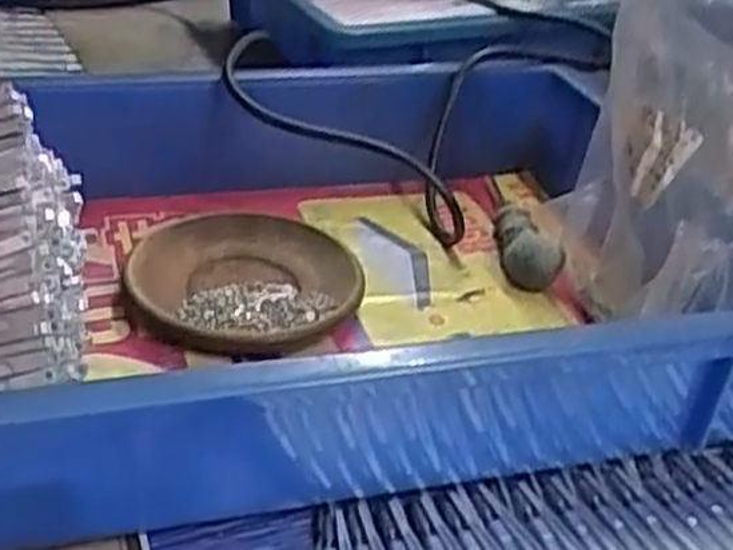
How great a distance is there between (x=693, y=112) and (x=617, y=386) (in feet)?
0.435

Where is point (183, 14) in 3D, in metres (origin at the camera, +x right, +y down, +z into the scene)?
(-0.161, -0.230, 0.874)

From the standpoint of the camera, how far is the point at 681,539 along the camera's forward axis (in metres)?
0.376

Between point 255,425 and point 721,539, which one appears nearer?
point 255,425

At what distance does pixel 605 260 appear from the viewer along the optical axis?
20.05 inches

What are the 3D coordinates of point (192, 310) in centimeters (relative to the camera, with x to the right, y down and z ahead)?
(-8.0, 1.6, 46.0)

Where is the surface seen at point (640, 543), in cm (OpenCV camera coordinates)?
(10.1, 9.9, 37.4)

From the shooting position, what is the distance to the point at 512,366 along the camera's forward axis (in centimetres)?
36.6

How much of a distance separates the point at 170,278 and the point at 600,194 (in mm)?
231

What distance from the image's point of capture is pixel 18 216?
16.22 inches

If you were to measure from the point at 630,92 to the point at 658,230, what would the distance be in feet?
0.224

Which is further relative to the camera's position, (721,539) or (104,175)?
(104,175)

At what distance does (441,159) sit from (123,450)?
0.323 meters

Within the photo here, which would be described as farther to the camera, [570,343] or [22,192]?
[22,192]

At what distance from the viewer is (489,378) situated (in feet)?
1.206

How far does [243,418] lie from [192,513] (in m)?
0.054

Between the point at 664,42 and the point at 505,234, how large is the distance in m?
0.127

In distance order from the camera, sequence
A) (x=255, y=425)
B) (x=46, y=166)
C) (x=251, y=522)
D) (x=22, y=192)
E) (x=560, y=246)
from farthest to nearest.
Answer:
(x=560, y=246)
(x=46, y=166)
(x=22, y=192)
(x=251, y=522)
(x=255, y=425)

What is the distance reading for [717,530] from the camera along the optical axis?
1.255ft

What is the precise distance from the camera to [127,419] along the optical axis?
1.038 feet

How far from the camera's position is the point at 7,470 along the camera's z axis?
1.040 ft

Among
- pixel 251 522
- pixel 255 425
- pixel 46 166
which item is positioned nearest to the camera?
pixel 255 425

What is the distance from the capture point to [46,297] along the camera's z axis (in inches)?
15.42
